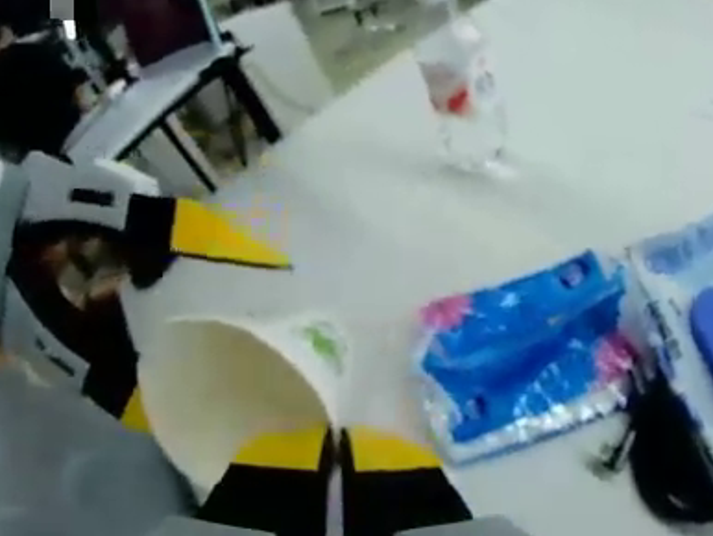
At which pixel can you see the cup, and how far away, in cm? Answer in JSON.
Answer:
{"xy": [248, 389], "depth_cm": 12.1}

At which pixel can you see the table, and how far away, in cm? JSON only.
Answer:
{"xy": [645, 82], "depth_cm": 33.2}

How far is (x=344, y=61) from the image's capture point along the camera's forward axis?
98.36 inches

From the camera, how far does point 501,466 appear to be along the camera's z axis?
18.8 cm

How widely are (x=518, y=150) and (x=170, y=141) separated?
4.615ft

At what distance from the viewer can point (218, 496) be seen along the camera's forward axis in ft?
0.216

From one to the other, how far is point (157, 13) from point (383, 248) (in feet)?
1.705

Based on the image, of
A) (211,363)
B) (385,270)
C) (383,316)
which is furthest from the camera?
(385,270)

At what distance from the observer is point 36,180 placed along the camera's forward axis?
0.410 ft

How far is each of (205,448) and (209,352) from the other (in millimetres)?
37

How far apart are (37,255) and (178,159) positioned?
155.9 centimetres

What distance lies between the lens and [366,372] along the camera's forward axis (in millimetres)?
258

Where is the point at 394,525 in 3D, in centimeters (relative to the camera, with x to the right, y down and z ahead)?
(0.8, 5.0, 6.4)

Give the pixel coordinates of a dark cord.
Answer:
(669, 455)

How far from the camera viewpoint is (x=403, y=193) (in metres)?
0.358

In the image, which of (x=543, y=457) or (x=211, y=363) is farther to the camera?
(x=543, y=457)

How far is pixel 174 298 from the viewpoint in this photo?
1.272 ft

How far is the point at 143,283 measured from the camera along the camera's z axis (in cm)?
42.1

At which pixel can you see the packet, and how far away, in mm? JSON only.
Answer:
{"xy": [523, 350], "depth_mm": 200}

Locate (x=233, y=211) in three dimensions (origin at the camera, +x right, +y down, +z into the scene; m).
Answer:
(-0.146, -0.067, 0.450)

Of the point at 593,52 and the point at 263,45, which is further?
the point at 263,45

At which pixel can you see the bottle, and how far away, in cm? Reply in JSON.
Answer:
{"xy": [462, 82], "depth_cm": 26.7}
